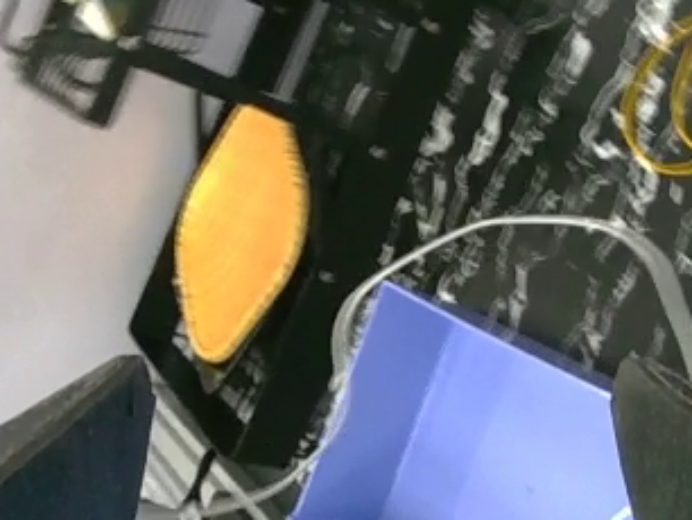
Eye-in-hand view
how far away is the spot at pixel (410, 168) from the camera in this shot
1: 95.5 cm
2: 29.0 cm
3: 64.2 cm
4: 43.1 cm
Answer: 3
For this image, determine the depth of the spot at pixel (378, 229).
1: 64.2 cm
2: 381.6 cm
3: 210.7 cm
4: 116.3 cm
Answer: 1
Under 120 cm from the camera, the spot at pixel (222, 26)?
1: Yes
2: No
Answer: 1
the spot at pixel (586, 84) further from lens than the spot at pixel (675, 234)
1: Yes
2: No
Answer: 1
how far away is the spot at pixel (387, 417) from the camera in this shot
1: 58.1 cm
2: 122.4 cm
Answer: 1
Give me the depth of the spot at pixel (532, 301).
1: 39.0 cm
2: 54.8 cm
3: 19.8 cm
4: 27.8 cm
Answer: 2
